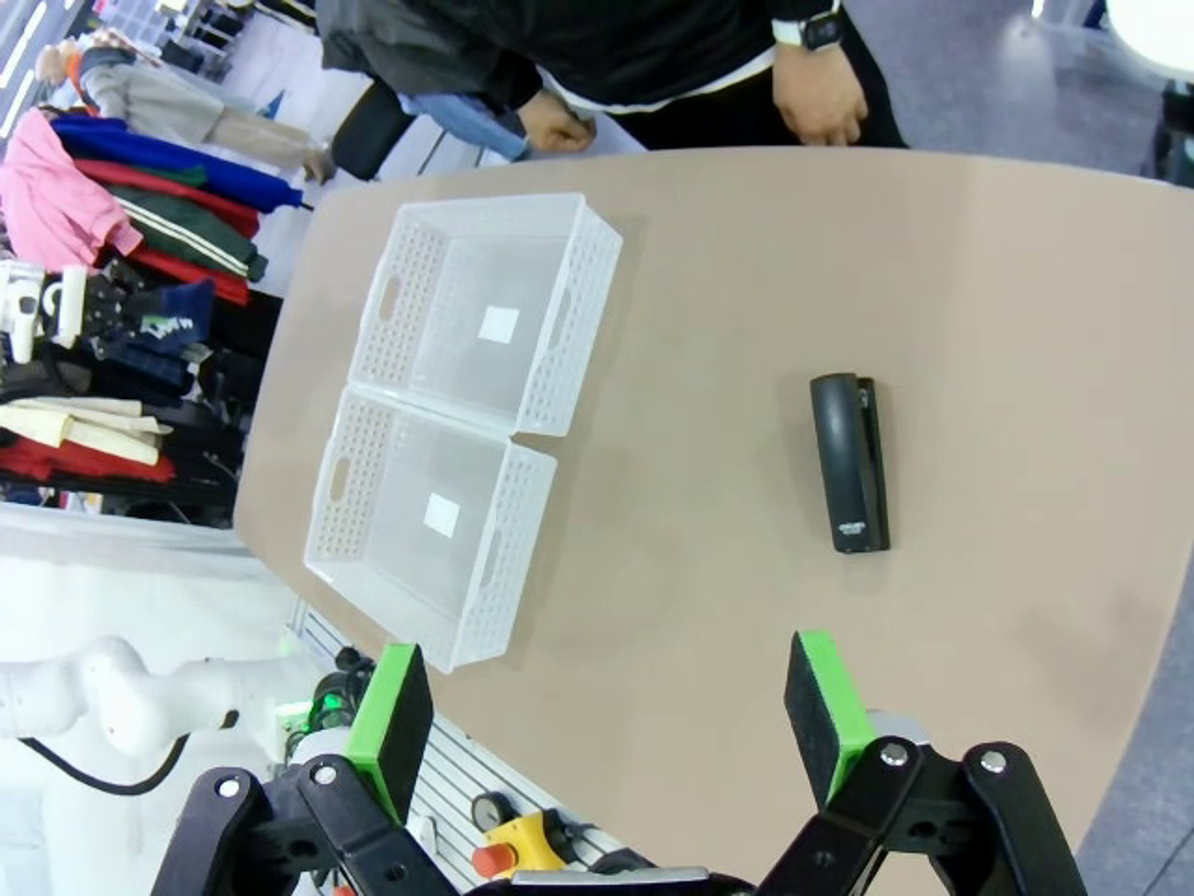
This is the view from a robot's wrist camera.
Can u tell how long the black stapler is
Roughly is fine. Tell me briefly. The span of the black stapler along its longest direction is 0.11 meters.
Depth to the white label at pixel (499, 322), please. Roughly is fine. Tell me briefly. In this image, the depth of the white label at pixel (499, 322) is roughly 0.69 meters.
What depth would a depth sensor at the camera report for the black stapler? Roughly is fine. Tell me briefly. From the viewpoint of this photo, the black stapler is 0.41 meters away.
